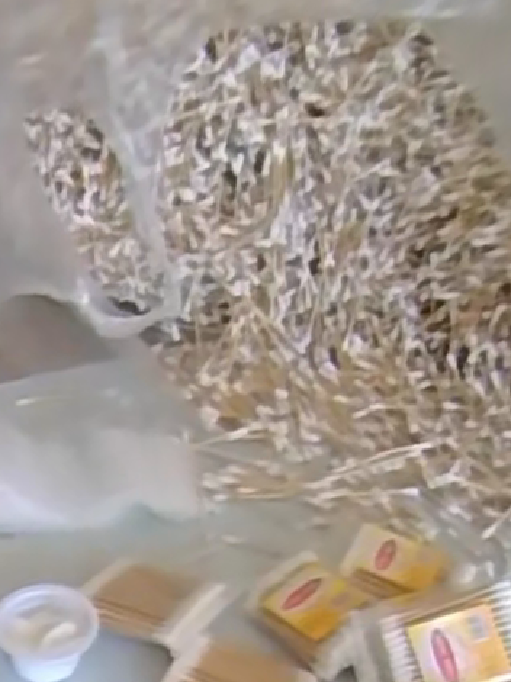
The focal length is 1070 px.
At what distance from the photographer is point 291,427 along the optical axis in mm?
744

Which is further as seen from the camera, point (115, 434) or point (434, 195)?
point (434, 195)

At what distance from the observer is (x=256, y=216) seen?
808 mm

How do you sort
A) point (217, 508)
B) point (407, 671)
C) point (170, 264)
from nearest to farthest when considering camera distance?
1. point (407, 671)
2. point (217, 508)
3. point (170, 264)

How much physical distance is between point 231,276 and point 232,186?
2.78 inches

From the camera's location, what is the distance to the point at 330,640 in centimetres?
55.7

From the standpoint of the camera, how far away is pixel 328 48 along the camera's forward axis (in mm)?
830

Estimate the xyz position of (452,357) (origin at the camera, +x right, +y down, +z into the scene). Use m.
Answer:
(0.141, 0.014, 0.792)

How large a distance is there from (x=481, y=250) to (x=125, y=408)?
280mm

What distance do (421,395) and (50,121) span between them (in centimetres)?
33.4

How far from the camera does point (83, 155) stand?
806 mm

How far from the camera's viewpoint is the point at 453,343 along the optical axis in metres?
0.811

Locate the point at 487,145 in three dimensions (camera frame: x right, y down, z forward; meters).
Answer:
(0.177, -0.147, 0.874)

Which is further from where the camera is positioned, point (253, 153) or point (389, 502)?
point (253, 153)

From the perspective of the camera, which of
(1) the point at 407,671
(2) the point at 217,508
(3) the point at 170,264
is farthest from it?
(3) the point at 170,264

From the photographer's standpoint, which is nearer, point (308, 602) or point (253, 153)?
point (308, 602)

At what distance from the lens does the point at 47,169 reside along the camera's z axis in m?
0.816

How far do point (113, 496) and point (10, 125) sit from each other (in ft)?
1.046

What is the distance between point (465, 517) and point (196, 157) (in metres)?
0.322

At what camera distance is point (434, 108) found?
2.925ft

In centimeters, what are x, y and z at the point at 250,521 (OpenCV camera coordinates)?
(-0.3, 11.2, 66.1)

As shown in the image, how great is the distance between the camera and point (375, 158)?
2.778 ft

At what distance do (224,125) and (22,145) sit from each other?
0.492ft
